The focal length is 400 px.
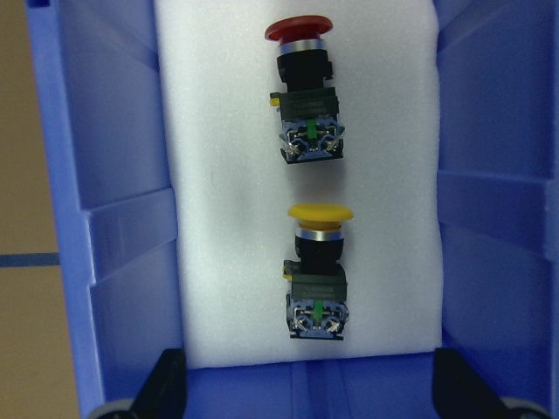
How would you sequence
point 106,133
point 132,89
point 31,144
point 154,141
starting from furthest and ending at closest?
point 31,144, point 154,141, point 132,89, point 106,133

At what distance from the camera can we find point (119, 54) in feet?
0.66

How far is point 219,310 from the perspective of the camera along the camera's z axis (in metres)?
0.27

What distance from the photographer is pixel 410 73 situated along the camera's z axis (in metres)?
0.25

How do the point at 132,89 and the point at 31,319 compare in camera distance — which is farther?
the point at 31,319

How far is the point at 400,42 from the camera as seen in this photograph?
0.806 ft

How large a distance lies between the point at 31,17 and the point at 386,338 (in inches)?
10.00

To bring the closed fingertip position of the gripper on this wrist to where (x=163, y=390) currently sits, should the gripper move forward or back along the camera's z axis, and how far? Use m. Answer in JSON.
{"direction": "back", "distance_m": 0.042}

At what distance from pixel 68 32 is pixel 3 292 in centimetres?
23.5

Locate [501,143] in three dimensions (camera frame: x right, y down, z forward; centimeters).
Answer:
(10.1, -3.1, 18.5)

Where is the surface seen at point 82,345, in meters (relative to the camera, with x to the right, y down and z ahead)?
(-0.080, 0.054, 0.163)

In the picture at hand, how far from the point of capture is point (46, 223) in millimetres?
296

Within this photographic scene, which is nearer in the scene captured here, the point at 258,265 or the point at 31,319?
the point at 258,265

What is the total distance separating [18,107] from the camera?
0.29 metres

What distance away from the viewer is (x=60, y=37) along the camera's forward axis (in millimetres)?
151

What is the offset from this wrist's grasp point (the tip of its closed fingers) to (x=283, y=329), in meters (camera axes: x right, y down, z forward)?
(-0.011, 0.022, 0.110)

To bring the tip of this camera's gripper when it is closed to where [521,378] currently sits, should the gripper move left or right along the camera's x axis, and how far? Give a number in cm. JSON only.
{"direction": "right", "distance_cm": 9.3}

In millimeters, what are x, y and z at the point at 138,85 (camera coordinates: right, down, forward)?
(-78, -69, 220)

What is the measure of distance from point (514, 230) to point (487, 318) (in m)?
0.06

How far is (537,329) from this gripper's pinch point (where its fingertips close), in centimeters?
9.3

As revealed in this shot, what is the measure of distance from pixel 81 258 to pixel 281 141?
122 millimetres

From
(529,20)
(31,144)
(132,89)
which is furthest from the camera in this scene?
(31,144)

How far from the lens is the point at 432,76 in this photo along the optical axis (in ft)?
0.81

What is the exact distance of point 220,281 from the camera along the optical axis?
0.27 metres

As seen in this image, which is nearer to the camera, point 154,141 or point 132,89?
point 132,89

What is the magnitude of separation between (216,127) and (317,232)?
93 mm

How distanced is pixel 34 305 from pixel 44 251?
4.3 cm
